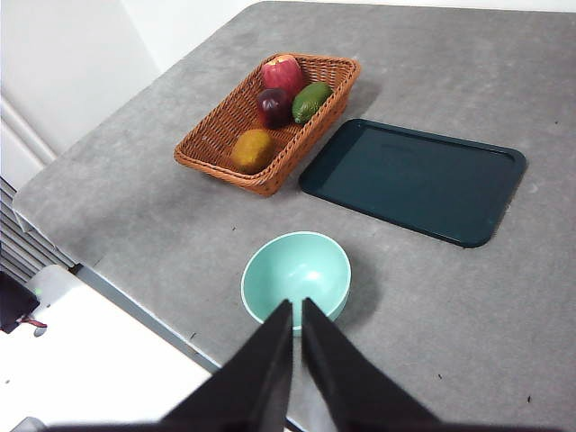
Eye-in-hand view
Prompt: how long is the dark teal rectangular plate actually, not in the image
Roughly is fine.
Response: Around 27 cm.

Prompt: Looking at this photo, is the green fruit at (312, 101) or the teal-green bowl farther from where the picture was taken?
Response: The green fruit.

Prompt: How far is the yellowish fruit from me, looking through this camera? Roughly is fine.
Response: Around 57 cm.

